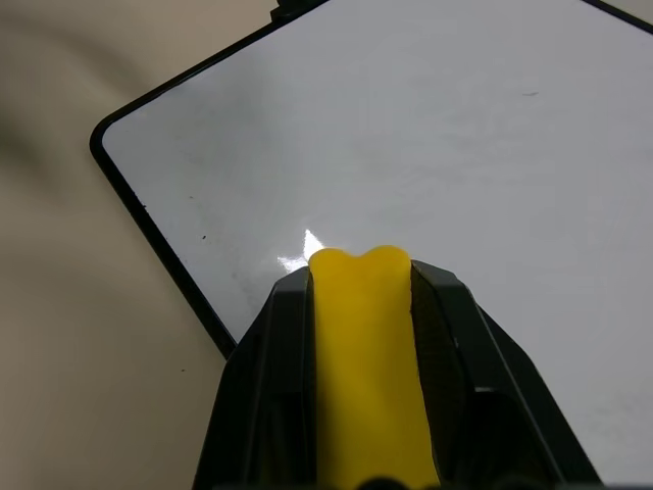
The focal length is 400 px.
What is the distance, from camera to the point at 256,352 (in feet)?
0.222

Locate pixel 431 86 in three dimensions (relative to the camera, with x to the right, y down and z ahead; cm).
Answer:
(4.2, -6.1, 15.5)

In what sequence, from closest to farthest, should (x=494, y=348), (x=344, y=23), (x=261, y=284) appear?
1. (x=494, y=348)
2. (x=261, y=284)
3. (x=344, y=23)

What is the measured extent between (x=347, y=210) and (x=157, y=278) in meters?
0.065

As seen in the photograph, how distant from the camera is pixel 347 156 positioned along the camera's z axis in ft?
0.471

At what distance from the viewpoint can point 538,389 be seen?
0.062m

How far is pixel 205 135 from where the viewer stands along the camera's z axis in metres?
0.150

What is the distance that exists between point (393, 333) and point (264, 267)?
0.051 m

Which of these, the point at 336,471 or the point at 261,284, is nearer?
the point at 336,471

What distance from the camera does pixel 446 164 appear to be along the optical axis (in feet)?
0.459

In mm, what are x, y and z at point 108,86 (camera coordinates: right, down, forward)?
(-89, -66, 167)

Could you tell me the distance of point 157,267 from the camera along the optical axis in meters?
0.128

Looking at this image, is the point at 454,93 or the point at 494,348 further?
the point at 454,93

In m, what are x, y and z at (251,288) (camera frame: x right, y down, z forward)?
(-0.021, 0.013, 0.123)

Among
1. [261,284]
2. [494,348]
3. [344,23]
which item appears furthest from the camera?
[344,23]

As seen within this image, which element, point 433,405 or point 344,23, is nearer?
point 433,405

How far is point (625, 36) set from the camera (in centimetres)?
16.2

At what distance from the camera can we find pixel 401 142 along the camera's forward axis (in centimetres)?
14.5

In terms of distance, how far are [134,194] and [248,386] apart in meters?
0.103

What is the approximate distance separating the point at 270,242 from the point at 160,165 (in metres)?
0.052

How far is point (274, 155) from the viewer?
0.145 meters

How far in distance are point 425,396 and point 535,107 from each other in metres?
0.121
